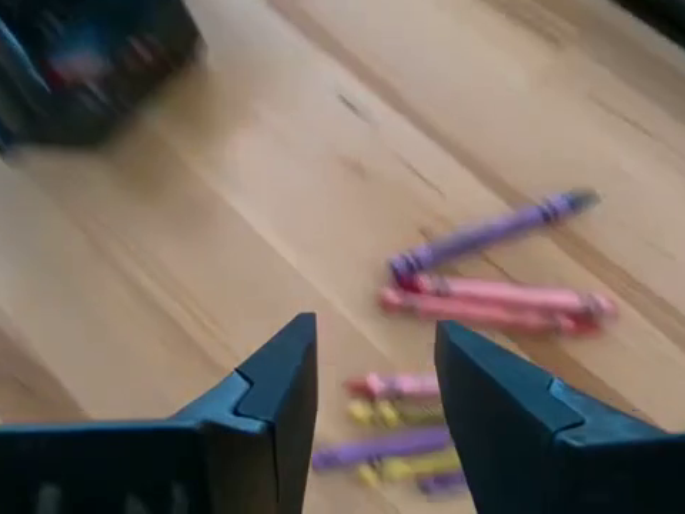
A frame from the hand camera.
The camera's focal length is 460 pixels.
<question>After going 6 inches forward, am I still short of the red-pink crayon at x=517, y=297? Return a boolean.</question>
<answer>false</answer>
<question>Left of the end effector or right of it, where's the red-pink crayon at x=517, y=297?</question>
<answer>right</answer>
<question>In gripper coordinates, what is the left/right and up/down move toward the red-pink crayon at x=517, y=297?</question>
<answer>right: 2.5 inches / down: 1.1 inches</answer>
